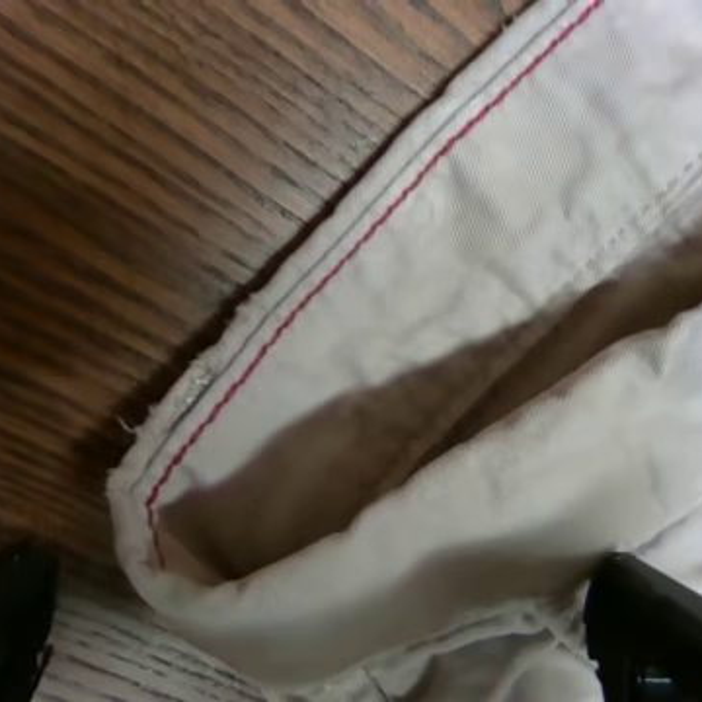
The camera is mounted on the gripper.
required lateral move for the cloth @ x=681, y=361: right
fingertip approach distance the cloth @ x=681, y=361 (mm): 14
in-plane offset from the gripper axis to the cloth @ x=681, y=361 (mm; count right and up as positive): (54, 29)
